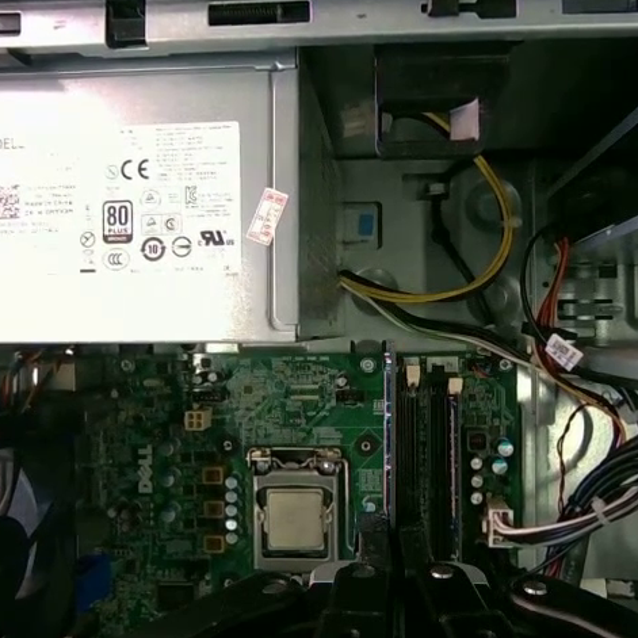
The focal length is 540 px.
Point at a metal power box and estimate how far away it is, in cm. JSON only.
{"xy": [134, 199], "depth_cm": 15.0}
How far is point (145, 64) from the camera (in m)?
0.150
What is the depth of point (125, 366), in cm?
29.2
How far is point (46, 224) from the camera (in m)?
0.152
